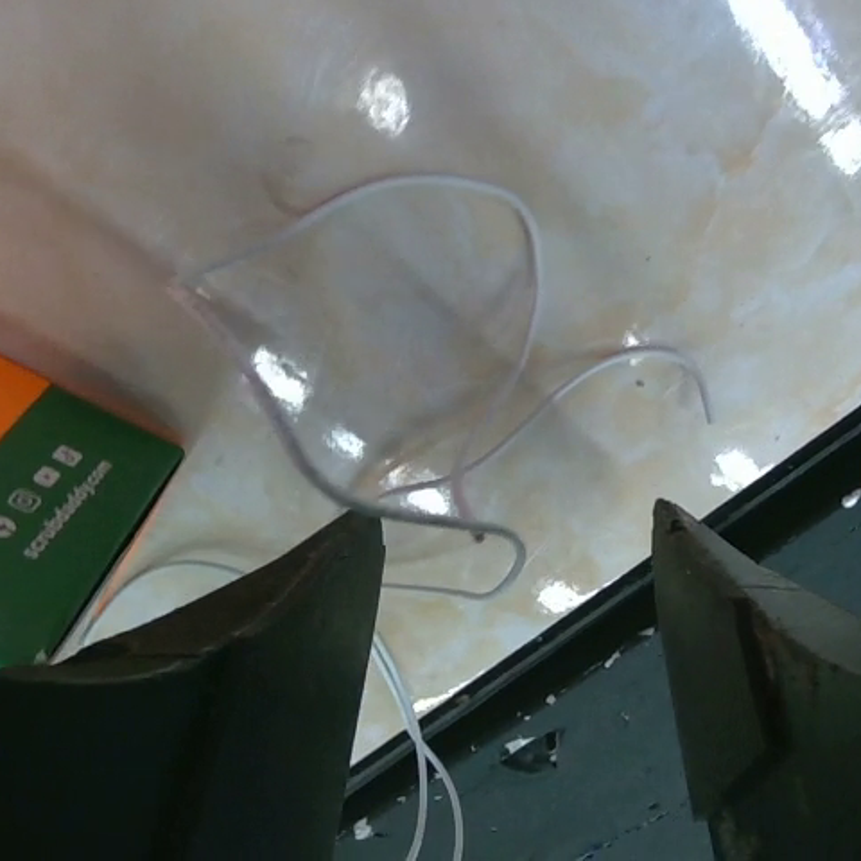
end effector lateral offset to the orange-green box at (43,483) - Left 8 centimetres
